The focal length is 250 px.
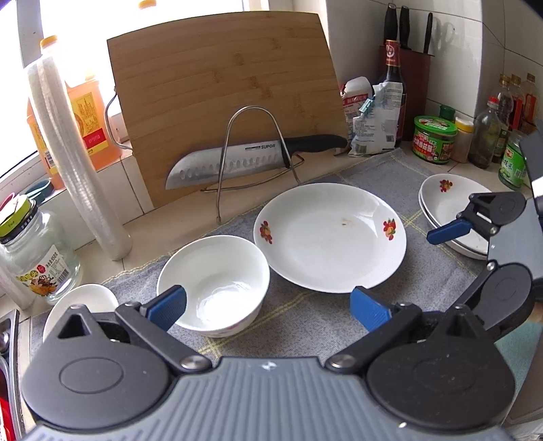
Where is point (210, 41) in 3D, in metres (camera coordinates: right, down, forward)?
(-0.081, -0.256, 0.275)

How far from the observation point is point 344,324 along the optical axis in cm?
22.9

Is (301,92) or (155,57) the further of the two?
(301,92)

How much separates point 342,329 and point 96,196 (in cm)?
32.4

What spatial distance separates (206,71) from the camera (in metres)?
0.29

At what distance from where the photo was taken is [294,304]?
0.25 m

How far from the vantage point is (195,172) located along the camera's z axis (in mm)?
318

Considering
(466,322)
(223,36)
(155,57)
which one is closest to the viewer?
(466,322)

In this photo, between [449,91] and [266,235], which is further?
[449,91]

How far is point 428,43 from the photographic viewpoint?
37.4 cm

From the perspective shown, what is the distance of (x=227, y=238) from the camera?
10.29 inches

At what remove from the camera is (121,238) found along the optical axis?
318 mm

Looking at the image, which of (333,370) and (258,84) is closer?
(333,370)

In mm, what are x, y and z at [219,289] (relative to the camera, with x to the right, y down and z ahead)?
(-54, 68, 270)

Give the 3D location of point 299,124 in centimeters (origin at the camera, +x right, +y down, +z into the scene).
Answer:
(4.7, -16.1, 37.4)

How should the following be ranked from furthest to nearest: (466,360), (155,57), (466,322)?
1. (155,57)
2. (466,322)
3. (466,360)

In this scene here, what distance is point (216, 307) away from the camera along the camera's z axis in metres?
0.25

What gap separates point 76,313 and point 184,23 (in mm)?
360

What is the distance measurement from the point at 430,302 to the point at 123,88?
44.2 cm

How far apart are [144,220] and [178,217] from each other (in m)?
0.07

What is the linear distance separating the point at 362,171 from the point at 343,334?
0.31 m

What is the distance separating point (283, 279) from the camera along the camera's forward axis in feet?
0.91

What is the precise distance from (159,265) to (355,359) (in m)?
0.29
